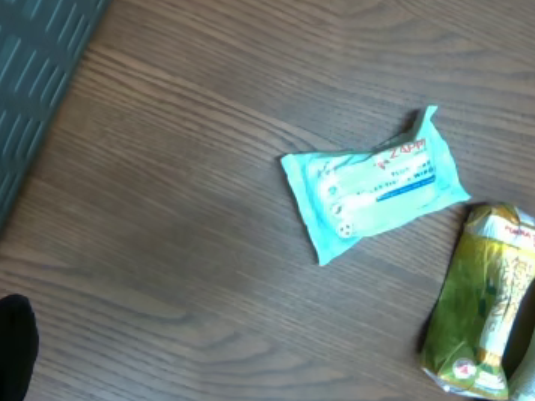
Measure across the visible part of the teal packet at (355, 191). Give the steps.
Real size ≈ 12.3 cm
Opposite edges: (299, 212), (451, 156)
Apparent size = √((451 - 299)² + (212 - 156)²) = 162 px
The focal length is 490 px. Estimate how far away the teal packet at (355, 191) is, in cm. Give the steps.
Distance = focal length · real size / apparent size = 490 · 12.3 / 162 = 37.2 cm
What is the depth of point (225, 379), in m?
0.363
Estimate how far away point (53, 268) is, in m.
0.358
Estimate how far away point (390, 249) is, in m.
0.379
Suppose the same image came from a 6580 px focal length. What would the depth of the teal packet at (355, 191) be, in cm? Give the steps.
Distance = focal length · real size / apparent size = 6580 · 12.3 / 162 = 499.6 cm
